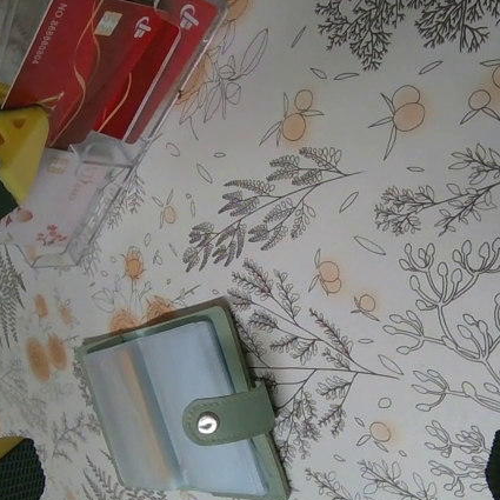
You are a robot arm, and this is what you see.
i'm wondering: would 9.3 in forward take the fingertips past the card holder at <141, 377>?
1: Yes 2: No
1
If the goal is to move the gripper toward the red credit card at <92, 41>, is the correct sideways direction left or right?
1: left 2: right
1
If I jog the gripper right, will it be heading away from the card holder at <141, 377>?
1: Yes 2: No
1
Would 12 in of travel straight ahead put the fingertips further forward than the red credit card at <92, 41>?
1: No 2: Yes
2
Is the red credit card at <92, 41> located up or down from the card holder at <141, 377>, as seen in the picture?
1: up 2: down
1
